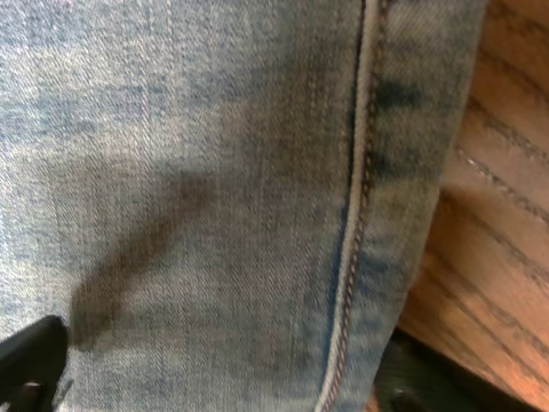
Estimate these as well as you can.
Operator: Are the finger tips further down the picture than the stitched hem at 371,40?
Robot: Yes.
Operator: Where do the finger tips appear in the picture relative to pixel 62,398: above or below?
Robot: The finger tips appear above pixel 62,398 in the picture.
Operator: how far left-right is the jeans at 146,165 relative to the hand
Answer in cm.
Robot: Close to 1.6 cm to the left.
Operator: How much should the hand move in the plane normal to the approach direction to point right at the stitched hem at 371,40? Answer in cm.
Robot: Go 2.9 cm to the right and 7.0 cm up.
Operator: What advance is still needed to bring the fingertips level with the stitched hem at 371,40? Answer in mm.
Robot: Around 5 mm to go.
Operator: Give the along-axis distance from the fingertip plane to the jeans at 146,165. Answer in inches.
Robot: 0.3 in or so.
